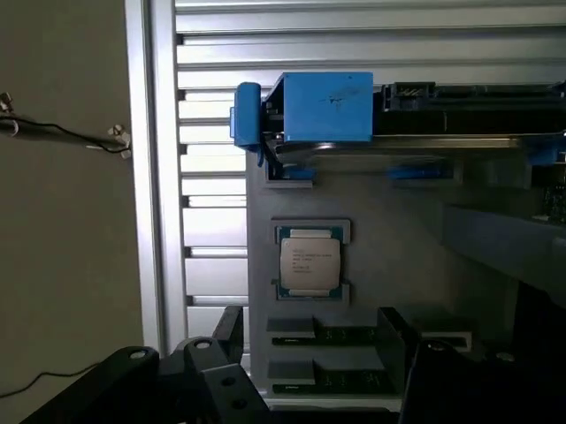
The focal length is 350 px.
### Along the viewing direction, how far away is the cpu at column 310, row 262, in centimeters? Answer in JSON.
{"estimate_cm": 24.3}

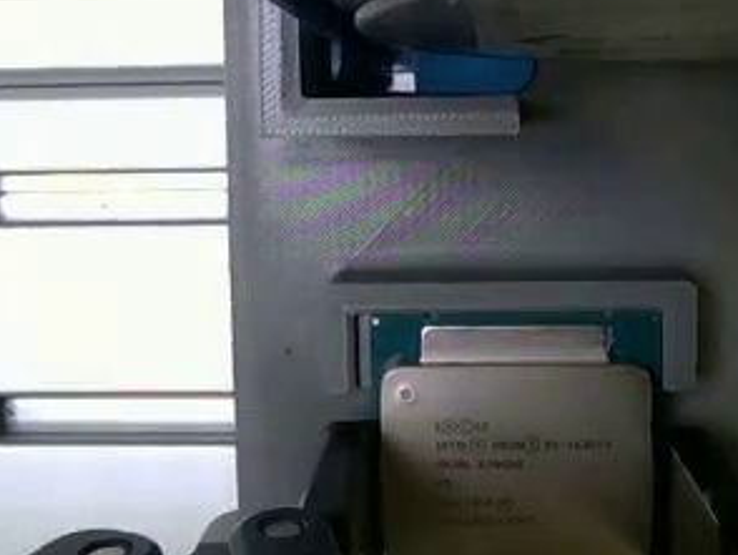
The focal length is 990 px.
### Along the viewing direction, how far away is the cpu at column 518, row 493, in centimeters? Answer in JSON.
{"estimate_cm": 14.9}

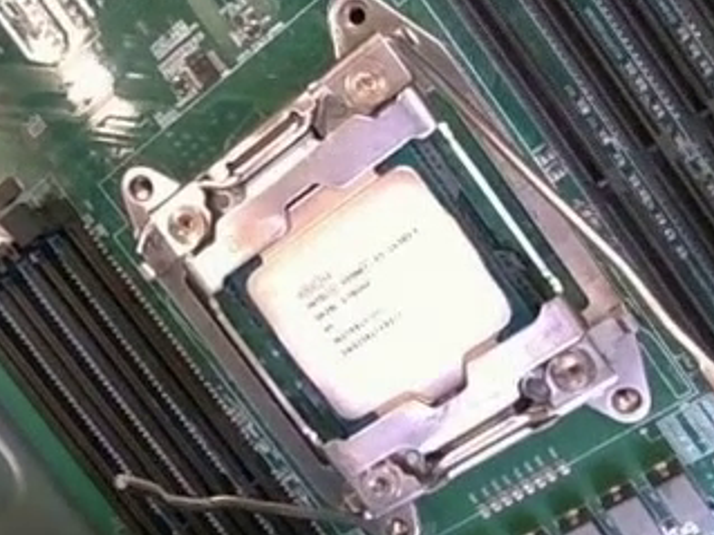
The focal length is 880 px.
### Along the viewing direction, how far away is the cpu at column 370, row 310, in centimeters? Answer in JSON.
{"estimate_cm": 18.3}

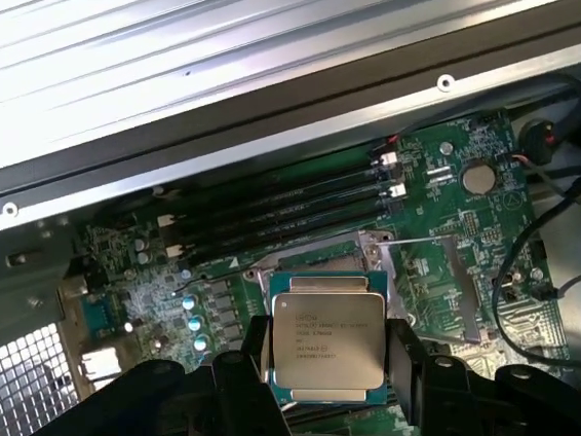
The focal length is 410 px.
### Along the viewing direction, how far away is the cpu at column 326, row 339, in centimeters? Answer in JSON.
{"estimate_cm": 13.6}

